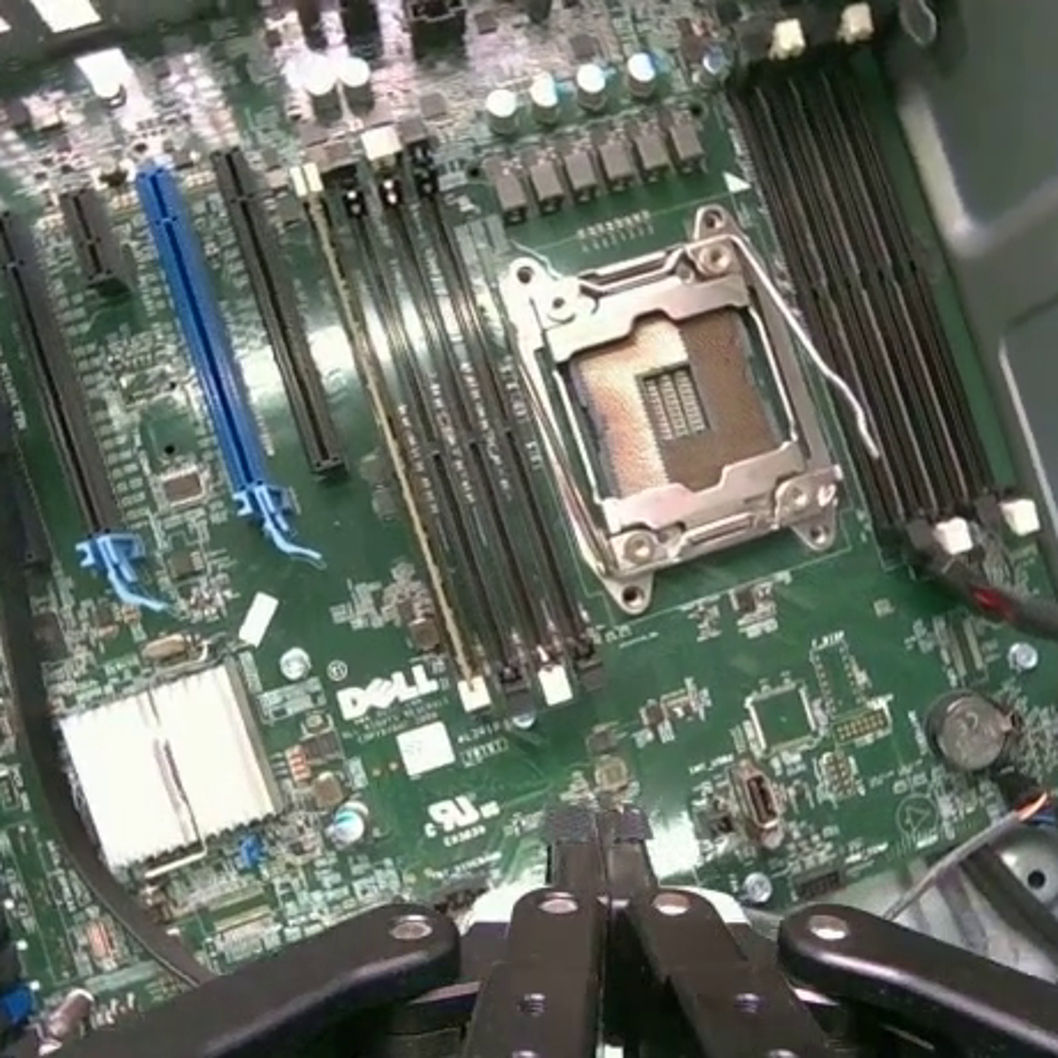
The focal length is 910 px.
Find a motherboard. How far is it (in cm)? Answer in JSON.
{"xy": [486, 378], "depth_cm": 24.9}
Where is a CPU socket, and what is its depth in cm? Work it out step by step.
Position in the image: (665, 380)
Edge pixels: (623, 262), (722, 549)
Size in pixels = sqrt((722 - 623)**2 + (549 - 262)**2) = 304 px
True size ~ 8.4 cm
Depth = focal length * true size / size in pixels = 910 * 8.4 / 304 = 25.1 cm
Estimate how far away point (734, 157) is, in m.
0.259
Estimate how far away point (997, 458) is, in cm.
26.2
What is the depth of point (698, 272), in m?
0.252
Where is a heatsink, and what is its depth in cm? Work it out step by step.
Position in the image: (169, 764)
Edge pixels: (84, 797), (259, 740)
Size in pixels = sqrt((259 - 84)**2 + (797 - 740)**2) = 184 px
True size ~ 4.6 cm
Depth = focal length * true size / size in pixels = 910 * 4.6 / 184 = 22.8 cm
